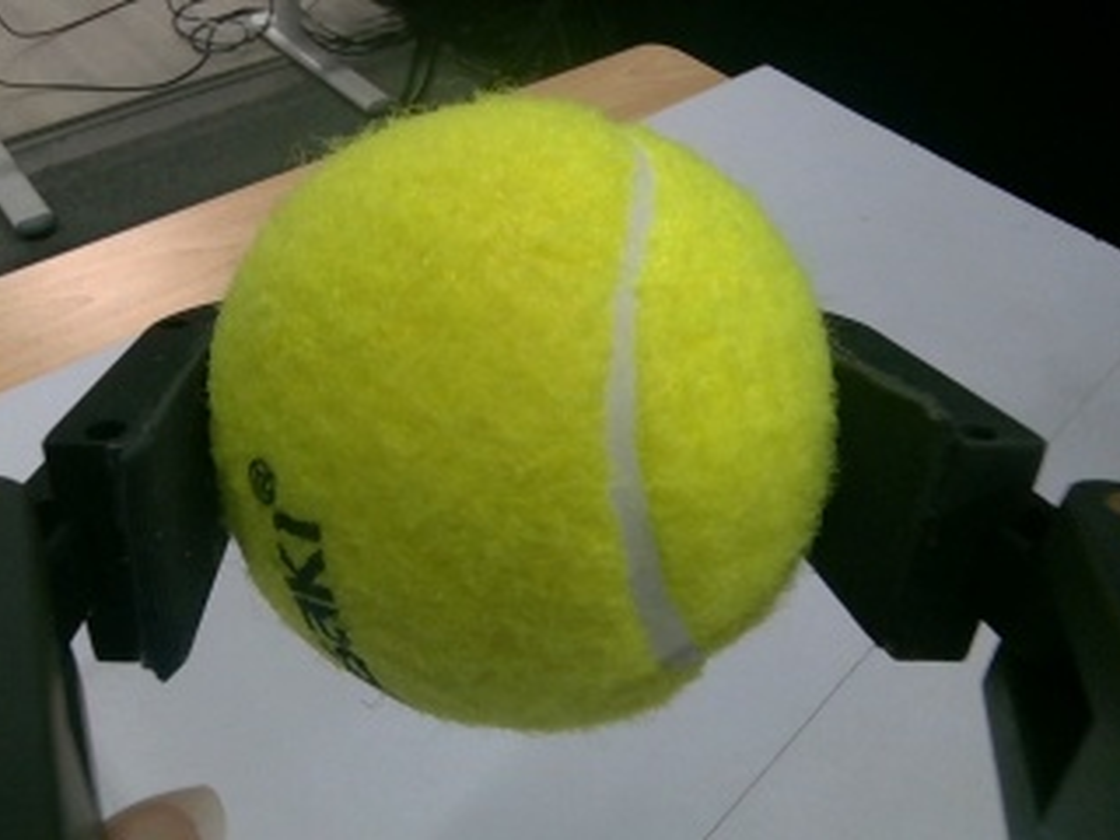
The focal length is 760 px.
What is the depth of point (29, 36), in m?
1.934
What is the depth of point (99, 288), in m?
0.402
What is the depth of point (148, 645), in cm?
7.8
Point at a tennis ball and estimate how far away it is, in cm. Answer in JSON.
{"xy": [519, 372], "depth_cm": 5.0}
